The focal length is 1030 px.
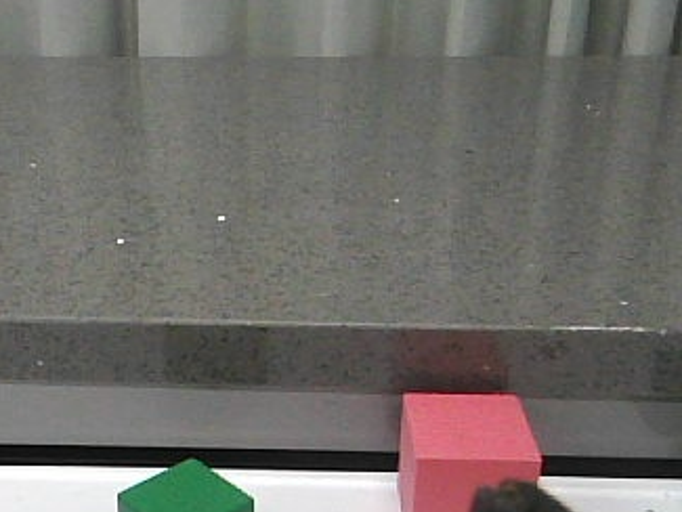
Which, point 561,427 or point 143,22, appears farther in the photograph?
point 143,22

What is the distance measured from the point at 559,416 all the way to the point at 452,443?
9.2 centimetres

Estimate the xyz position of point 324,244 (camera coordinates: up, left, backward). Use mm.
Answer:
(7, 11, -649)

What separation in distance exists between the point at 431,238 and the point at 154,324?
0.202 meters

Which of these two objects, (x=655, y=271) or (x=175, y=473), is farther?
(x=655, y=271)

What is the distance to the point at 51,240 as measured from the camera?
643 millimetres

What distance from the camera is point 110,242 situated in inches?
25.29

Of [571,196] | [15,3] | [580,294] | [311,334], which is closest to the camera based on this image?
[311,334]

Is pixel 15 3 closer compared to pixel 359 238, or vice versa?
pixel 359 238

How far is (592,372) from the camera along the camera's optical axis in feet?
1.865

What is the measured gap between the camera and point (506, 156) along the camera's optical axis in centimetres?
82.2

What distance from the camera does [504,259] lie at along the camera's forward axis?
0.637 metres

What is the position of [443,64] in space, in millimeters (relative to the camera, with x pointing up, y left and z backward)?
(200, -106, -1113)

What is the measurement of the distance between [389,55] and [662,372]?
0.683 meters

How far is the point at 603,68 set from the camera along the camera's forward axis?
1.101 m

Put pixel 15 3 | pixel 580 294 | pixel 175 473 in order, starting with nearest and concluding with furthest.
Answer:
pixel 175 473 < pixel 580 294 < pixel 15 3

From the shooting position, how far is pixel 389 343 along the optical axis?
557mm

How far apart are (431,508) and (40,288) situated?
0.250 meters

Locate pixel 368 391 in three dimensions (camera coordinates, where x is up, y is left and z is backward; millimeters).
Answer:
(-75, -15, -570)

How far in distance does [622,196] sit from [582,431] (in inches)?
8.56

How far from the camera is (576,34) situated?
115.9 centimetres

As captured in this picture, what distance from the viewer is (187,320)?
1.808 ft

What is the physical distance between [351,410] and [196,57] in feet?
2.155
